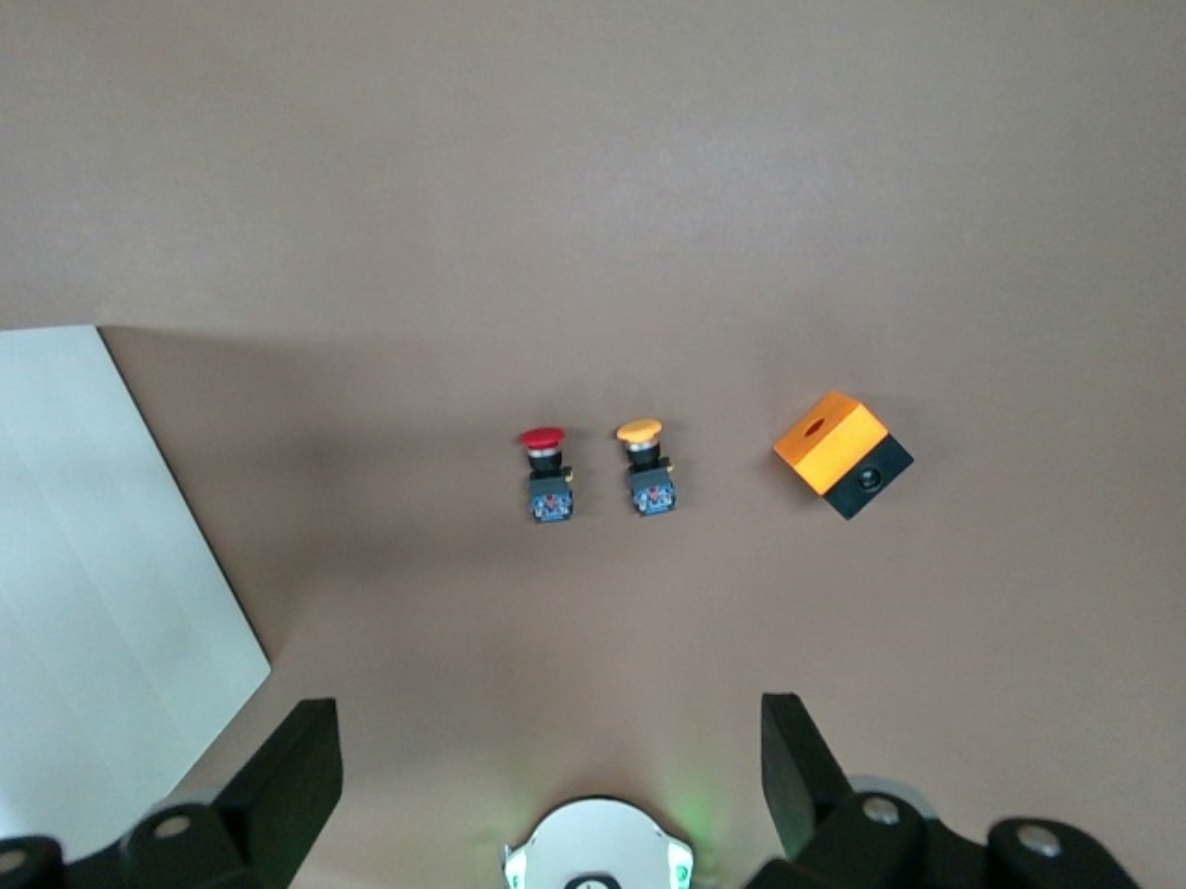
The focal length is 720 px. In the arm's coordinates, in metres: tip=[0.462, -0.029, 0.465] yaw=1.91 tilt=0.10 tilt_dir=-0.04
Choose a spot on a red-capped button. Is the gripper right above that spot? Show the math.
Red-capped button: pixel (538, 439)
Where the gripper would land: (599, 402)
Offset right in the picture ≈ -0.051 m
Offset up in the picture ≈ -0.027 m
Picture right, in the arm's axes = (cos(yaw), sin(yaw)) = (cos(1.91), sin(1.91)) = (-0.333, 0.943)
Picture up, in the arm's axes = (-sin(yaw), cos(yaw)) = (-0.943, -0.333)
Move = offset right · picture right + offset up · picture up = -0.051 · (-0.333, 0.943) + (-0.027) · (-0.943, -0.333) = (0.042, -0.039) m
New position = tip + move = (0.462, -0.029) + (0.042, -0.039) = (0.504, -0.068) m
Distance to move = √(0.042² + (-0.039)²) = 0.057 m
Lined up (within 0.02 m)? 0.057 ≥ 0.02, so no
